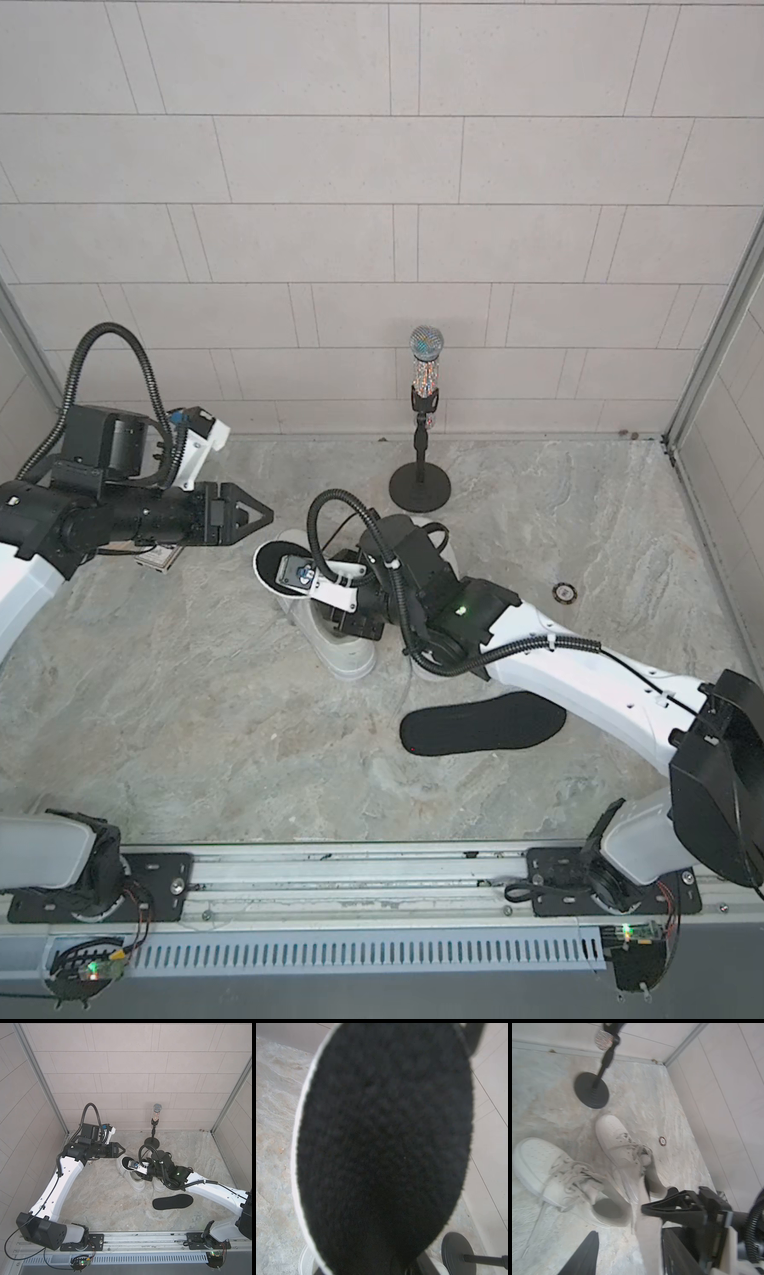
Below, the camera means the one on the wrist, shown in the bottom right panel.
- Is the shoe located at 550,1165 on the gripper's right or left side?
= left
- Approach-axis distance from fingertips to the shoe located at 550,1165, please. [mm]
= 183
